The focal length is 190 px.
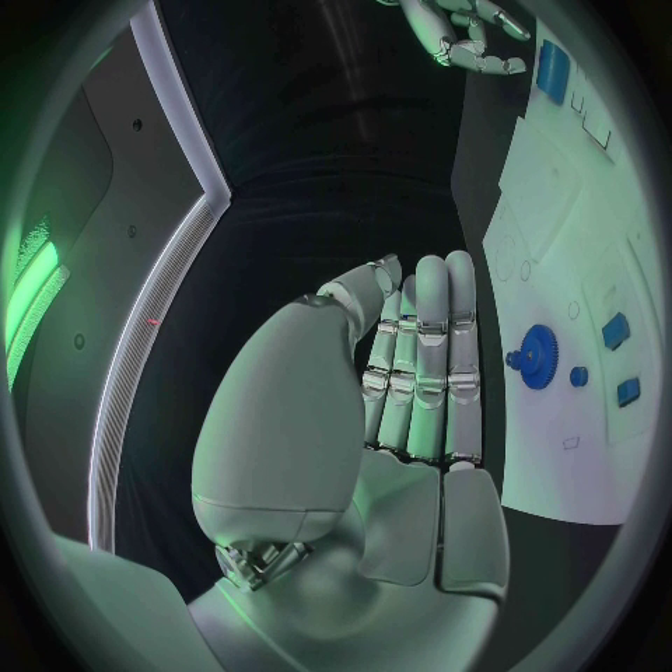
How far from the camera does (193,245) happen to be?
45.19 inches

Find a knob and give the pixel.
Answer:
[538, 354]

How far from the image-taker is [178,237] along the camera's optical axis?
1.04 meters

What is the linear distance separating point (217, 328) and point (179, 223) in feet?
2.85

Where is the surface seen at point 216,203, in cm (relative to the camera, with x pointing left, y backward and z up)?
(102.5, -124.7, 89.4)

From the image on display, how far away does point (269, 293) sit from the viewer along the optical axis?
0.88 metres

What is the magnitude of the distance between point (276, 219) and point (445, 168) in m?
1.05

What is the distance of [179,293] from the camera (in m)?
1.07

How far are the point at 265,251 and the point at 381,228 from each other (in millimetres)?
646

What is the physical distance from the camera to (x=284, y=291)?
0.86m

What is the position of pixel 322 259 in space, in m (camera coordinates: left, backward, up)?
(0.076, -0.883, 0.298)

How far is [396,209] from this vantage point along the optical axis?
0.91 m

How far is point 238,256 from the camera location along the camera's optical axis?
3.404 feet

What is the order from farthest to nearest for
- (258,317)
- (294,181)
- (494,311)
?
1. (294,181)
2. (258,317)
3. (494,311)

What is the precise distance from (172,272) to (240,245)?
579mm

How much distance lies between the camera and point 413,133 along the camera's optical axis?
2.495 feet

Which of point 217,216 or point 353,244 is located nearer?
point 353,244

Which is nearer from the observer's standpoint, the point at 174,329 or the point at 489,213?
the point at 489,213
